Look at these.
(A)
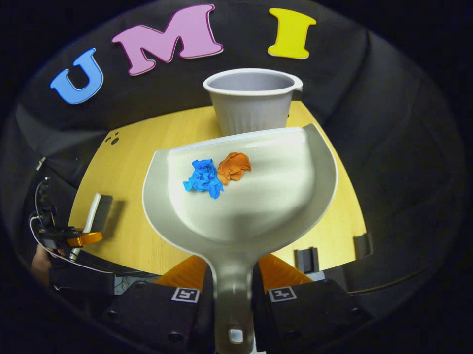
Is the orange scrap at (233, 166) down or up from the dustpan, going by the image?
Up
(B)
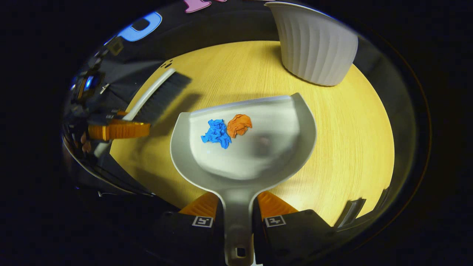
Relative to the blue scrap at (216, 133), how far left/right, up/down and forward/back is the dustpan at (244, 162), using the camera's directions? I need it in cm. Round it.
4 centimetres right, 5 centimetres down, 2 centimetres back
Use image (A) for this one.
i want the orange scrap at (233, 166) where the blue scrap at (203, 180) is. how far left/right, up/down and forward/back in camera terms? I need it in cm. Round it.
3 centimetres left, 2 centimetres down, 0 centimetres forward
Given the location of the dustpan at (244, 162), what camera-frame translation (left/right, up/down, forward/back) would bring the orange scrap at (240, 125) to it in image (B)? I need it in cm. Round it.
1 centimetre right, 6 centimetres down, 2 centimetres back
